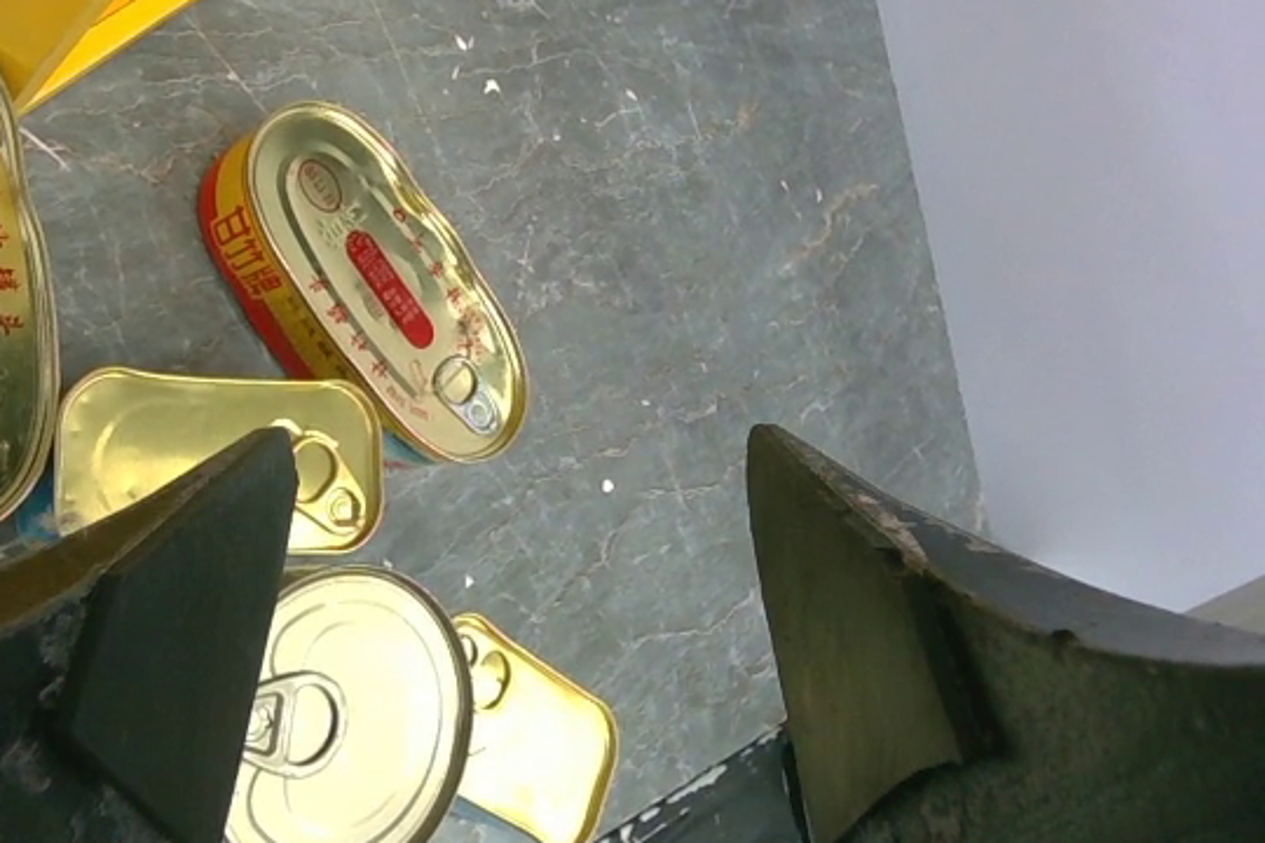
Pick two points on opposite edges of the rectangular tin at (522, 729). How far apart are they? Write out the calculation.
Physical span ≈ 5.5 cm
Edge pixels: (470, 802), (561, 675)
Span in pixels = √((561 - 470)² + (802 - 675)²) = 156 px
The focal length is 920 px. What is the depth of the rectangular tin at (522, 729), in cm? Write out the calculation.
Depth = focal length · physical span / span in pixels = 920 · 5.5 / 156 = 32.4 cm
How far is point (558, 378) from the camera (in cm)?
44.0
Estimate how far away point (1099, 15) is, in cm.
73.2
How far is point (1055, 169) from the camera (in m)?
0.76
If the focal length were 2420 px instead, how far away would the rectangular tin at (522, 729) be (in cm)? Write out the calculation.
Depth = focal length · physical span / span in pixels = 2420 · 5.5 / 156 = 85.3 cm
